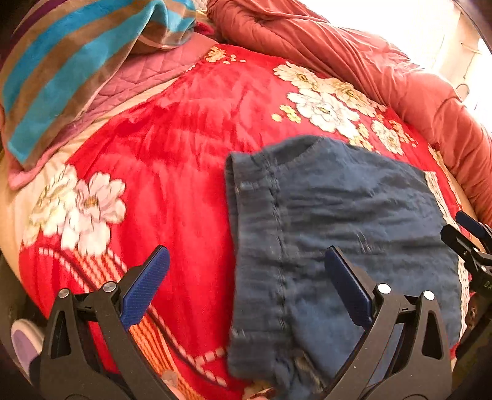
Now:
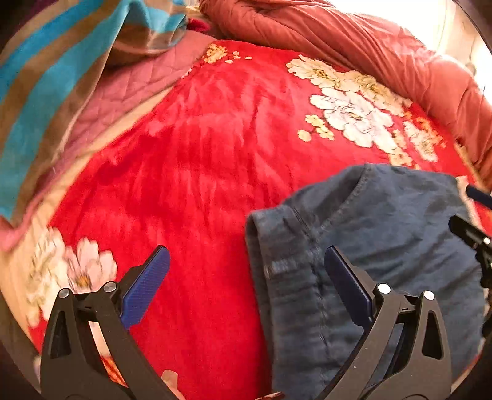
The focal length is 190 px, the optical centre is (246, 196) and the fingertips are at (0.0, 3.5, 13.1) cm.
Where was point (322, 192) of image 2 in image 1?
[281, 146]
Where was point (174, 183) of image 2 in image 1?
[177, 138]
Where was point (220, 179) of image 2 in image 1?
[210, 138]
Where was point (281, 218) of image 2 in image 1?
[250, 156]
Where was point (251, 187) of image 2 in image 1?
[232, 144]
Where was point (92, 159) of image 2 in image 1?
[113, 118]
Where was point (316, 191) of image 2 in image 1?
[276, 144]
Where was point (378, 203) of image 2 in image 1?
[327, 160]
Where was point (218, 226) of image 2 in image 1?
[206, 164]
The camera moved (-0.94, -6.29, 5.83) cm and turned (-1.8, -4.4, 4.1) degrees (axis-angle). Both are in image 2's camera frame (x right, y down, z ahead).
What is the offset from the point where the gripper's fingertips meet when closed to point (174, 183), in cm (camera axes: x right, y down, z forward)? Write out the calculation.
Match in image 1: (177, 138)
Lens distortion: too large to triangulate
Depth ≈ 16.6 cm
Right of the camera ≈ -6.6 cm
Down from the camera ≈ -1.2 cm
From the fingertips = (right, down, depth) − fingertips = (-6.6, -1.2, 16.6) − (0.0, 3.5, 13.1) = (-6.6, -4.7, 3.5) cm
Between the fingers? no
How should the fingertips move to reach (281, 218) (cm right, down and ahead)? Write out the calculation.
Match in image 1: (250, 156)
Lens distortion: small
Corrected for the turn = (250, 156) rotated by (1.8, 4.4, -4.1) degrees = (262, 149)
Parallax in y = 149 − 218 = -69 px
Pixels from centre = 149 − 196 = -47 px
Depth = (focal length × move down − pixels from centre × move ahead) / parallax = (190 × (-6.29) − (-47) × 5.83) / (-69) = (-1195.1 − (-274.01)) / (-69) = -921.09 / (-69) = 13.3 cm
Right of the camera = (x − centre x) × depth / focal length = (281 − 246) × 13.3 / 190 = 2.5 cm
Down from the camera = (y − centre y) × depth / focal length = (218 − 196) × 13.3 / 190 = 1.5 cm
From the fingertips = (right, down, depth) − fingertips = (2.5, 1.5, 13.3) − (0.0, 3.5, 13.1) = (2.5, -2.0, 0.2) cm
Between the fingers? maybe
